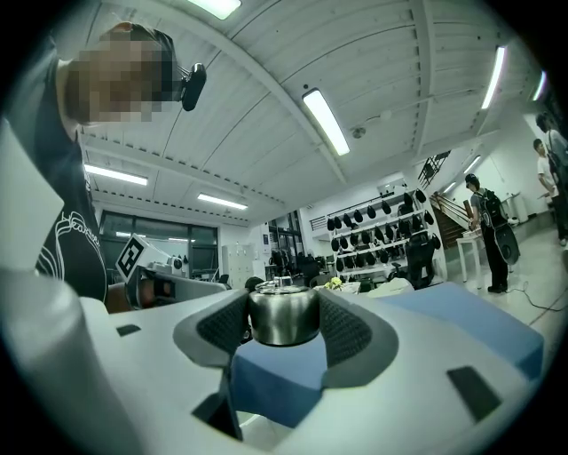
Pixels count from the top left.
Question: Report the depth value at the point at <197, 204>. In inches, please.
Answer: 130.0

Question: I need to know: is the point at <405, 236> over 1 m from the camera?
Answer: Yep

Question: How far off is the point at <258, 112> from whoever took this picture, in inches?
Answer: 54.6

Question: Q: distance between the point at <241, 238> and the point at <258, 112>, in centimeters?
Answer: 408.3

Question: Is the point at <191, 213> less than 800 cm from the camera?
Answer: Yep

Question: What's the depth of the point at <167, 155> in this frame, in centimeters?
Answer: 159.7

